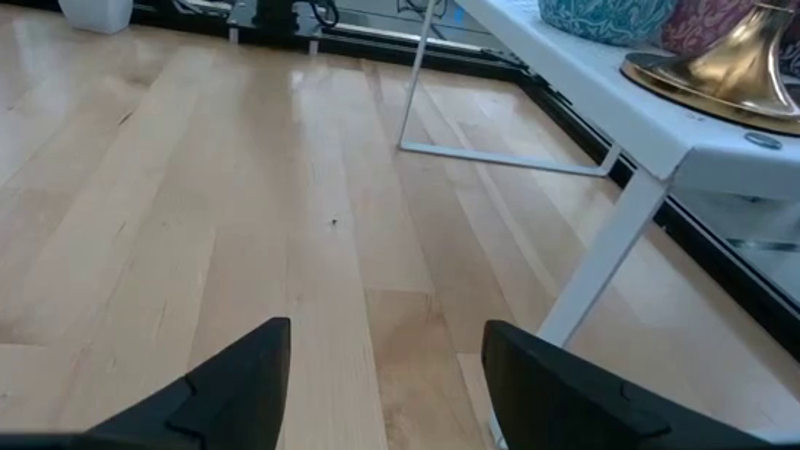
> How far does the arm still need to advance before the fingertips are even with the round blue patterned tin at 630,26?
14.1 centimeters.
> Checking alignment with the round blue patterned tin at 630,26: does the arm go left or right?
Right.
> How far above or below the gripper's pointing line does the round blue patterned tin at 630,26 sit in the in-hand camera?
8.0 centimeters up.
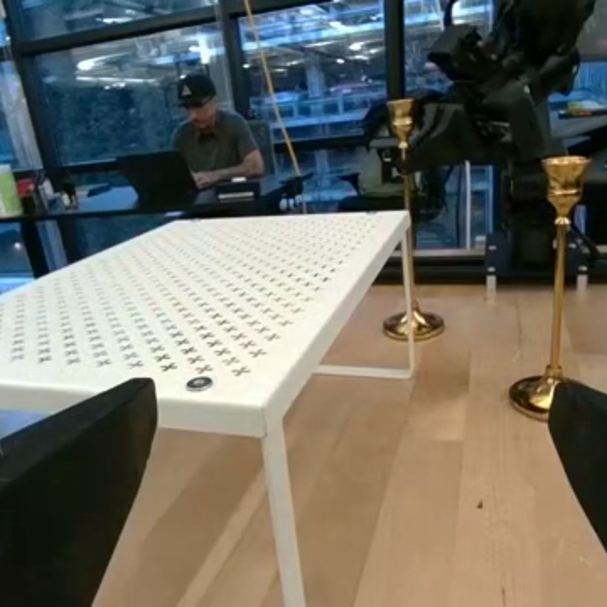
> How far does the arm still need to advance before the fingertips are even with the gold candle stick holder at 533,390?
30.6 centimeters.
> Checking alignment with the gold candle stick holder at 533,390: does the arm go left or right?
Right.
